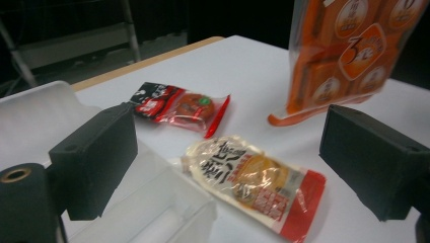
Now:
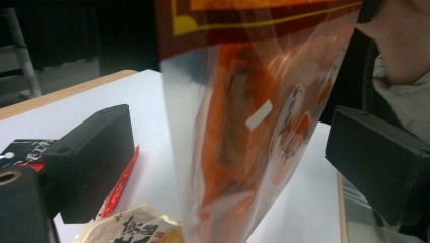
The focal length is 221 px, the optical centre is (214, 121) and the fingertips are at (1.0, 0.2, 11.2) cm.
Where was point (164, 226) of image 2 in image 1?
[251, 152]
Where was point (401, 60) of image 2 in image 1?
out of view
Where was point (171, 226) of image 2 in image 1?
[256, 153]
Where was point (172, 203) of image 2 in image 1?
[257, 139]
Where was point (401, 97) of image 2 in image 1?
out of view
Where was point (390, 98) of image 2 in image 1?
out of view
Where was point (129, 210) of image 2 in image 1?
[224, 137]
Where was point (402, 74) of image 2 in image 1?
out of view
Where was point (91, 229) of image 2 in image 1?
[198, 145]
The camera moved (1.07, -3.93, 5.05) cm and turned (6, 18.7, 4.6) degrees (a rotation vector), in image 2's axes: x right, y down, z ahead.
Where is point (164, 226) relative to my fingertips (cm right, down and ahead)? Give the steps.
Same point in image 1: (251, 152)
Lens distortion: small
With the camera's turn undone = (251, 152) rotated by (-6, -18.7, -4.6) degrees = (182, 176)
Shift in y = 176 - 226 = -50 px
Pixels from centre = 176 - 121 = 55 px
Depth = (focal length · move down - pixels from centre · move ahead) / shift = (221 · (-3.93) - 55 · 5.05) / (-50) = (-868.53 - 277.75) / (-50) = -1146.28 / (-50) = 22.9 cm
Right of the camera = (x - centre x) · depth / focal length = (164 - 214) · 22.9 / 221 = -5.2 cm
Down from the camera = (y - centre y) · depth / focal length = (226 - 121) · 22.9 / 221 = 10.9 cm
Offset = (right, down, depth) - fingertips = (-5.2, 10.9, 22.9) - (1.0, 0.2, 11.2) = (-6.2, 10.7, 11.7) cm
Between the fingers? no
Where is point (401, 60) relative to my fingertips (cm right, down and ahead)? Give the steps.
Same point in image 1: out of view, so can't triangulate
Depth by eye ≈ 23.5 cm
Right of the camera ≈ 20.0 cm
Down from the camera ≈ -6.6 cm
Offset = (right, down, depth) - fingertips = (20.0, -6.6, 23.5) - (1.0, 0.2, 11.2) = (19.0, -6.8, 12.3) cm
Between the fingers? no
